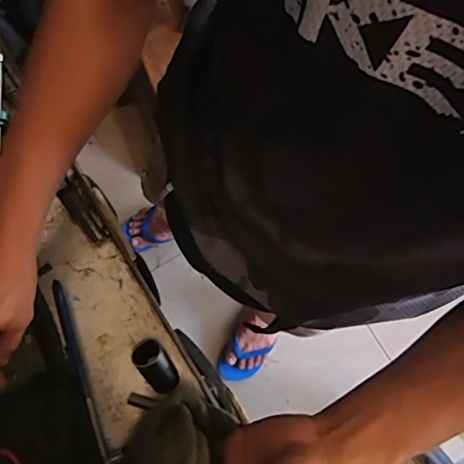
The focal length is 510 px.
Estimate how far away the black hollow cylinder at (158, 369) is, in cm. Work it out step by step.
Endpoints: (139, 343), (173, 390)
Actual span ≈ 5.6 cm
Span in pixels = √((173 - 139)² + (390 - 343)²) = 58 px
Distance from the camera = focal length · actual span / span in pixels = 510 · 5.6 / 58 = 49.2 cm
